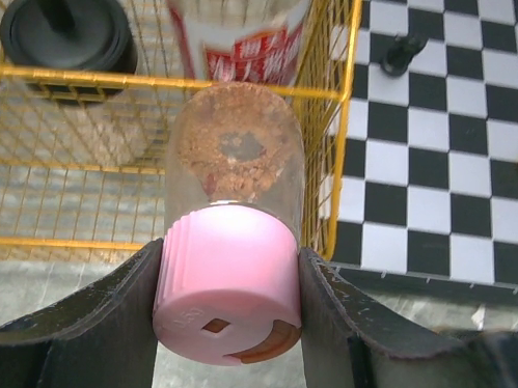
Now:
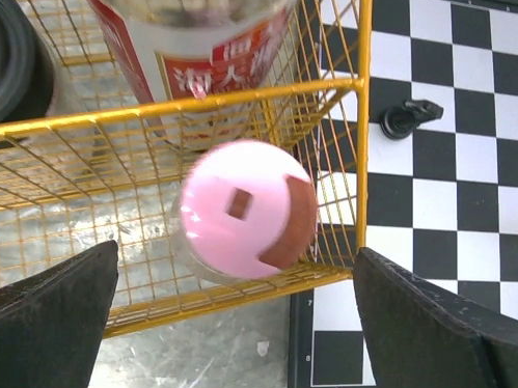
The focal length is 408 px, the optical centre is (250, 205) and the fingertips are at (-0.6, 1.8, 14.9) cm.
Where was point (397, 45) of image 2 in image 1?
[396, 11]
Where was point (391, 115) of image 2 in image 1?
[388, 55]
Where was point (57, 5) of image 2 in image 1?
out of view
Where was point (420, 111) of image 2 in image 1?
[408, 43]
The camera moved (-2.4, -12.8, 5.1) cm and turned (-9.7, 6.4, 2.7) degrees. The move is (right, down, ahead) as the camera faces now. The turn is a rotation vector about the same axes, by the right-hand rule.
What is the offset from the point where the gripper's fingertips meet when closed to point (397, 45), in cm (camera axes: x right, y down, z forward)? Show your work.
Same point in image 1: (396, 11)
Lens distortion: small
Without the rotation = (396, 11) rotated by (9.7, -6.4, -2.7) degrees = (347, -80)
Parallax in y = -80 - 45 = -125 px
Pixels from centre = -80 - 205 = -285 px
Depth = (focal length · move down - pixels from centre · move ahead) / parallax = (408 · (-12.8) - (-285) · 5.1) / (-125) = (-5222.4 - (-1453.5)) / (-125) = -3768.9 / (-125) = 30.2 cm
Right of the camera ≈ 10.9 cm
Down from the camera ≈ -12.0 cm
Offset = (right, down, depth) - fingertips = (10.9, -12.0, 30.2) - (-0.6, 1.8, 14.9) = (11.5, -13.8, 15.3) cm
Between the fingers? no
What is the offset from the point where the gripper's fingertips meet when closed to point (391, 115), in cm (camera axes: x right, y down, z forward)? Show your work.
Same point in image 1: (388, 55)
Lens distortion: small
Without the rotation = (388, 55) rotated by (9.7, -6.4, -2.7) degrees = (339, -29)
Parallax in y = -29 - 115 = -144 px
Pixels from centre = -29 - 205 = -234 px
Depth = (focal length · move down - pixels from centre · move ahead) / parallax = (408 · (-12.8) - (-234) · 5.1) / (-144) = (-5222.4 - (-1193.4)) / (-144) = -4029 / (-144) = 28.0 cm
Right of the camera = (x - centre x) · depth / focal length = (391 - 250) · 28.0 / 408 = 9.7 cm
Down from the camera = (y - centre y) · depth / focal length = (115 - 205) · 28.0 / 408 = -6.2 cm
Offset = (right, down, depth) - fingertips = (9.7, -6.2, 28.0) - (-0.6, 1.8, 14.9) = (10.3, -8.0, 13.1) cm
Between the fingers? no
